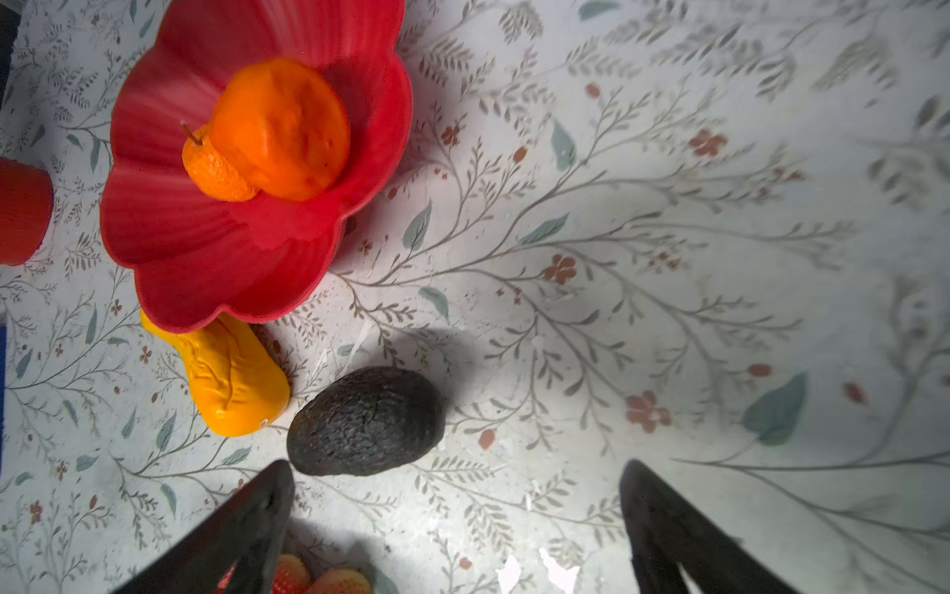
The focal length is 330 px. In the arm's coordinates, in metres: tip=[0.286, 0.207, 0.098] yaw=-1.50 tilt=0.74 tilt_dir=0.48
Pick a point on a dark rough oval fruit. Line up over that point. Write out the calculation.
Dark rough oval fruit: pixel (371, 423)
Spot straight below the gripper: (511, 424)
Error right in the picture ≈ -0.056 m
Error up in the picture ≈ 0.004 m
Picture right, in the arm's axes = (cos(yaw), sin(yaw)) = (cos(-1.50), sin(-1.50)) = (0.071, -0.997)
Picture up, in the arm's axes = (-sin(yaw), cos(yaw)) = (0.997, 0.071)
Move = error right × picture right + error up × picture up = -0.056 × (0.071, -0.997) + 0.004 × (0.997, 0.071) = (0.000, 0.056) m
New position = tip + move = (0.286, 0.207) + (0.000, 0.056) = (0.286, 0.263) m
Distance to move = √(0.000² + 0.056²) = 0.056 m
Lined up already (within 0.02 m)? 0.056 ≥ 0.02, so no
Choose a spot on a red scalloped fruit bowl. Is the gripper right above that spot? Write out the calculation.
Red scalloped fruit bowl: pixel (239, 258)
Spot straight below the gripper: (511, 424)
Error right in the picture ≈ -0.192 m
Error up in the picture ≈ 0.100 m
Picture right, in the arm's axes = (cos(yaw), sin(yaw)) = (cos(-1.50), sin(-1.50)) = (0.071, -0.997)
Picture up, in the arm's axes = (-sin(yaw), cos(yaw)) = (0.997, 0.071)
Move = error right × picture right + error up × picture up = -0.192 × (0.071, -0.997) + 0.100 × (0.997, 0.071) = (0.086, 0.199) m
New position = tip + move = (0.286, 0.207) + (0.086, 0.199) = (0.372, 0.406) m
Distance to move = √(0.086² + 0.199²) = 0.217 m
Lined up (within 0.02 m)? 0.217 ≥ 0.02, so no
